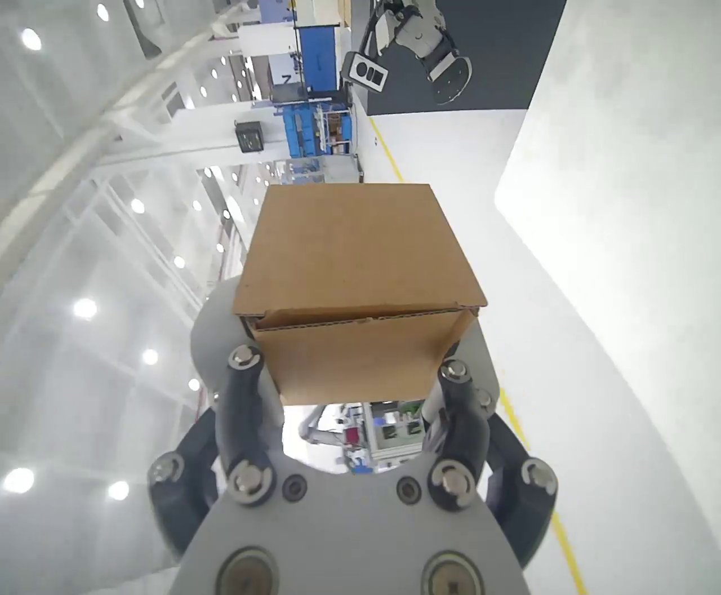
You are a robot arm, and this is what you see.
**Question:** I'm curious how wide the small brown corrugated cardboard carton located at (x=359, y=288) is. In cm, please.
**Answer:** That'd be about 8 cm.

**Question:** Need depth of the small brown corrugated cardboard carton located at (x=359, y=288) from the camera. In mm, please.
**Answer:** The small brown corrugated cardboard carton located at (x=359, y=288) sits about 90 mm away.

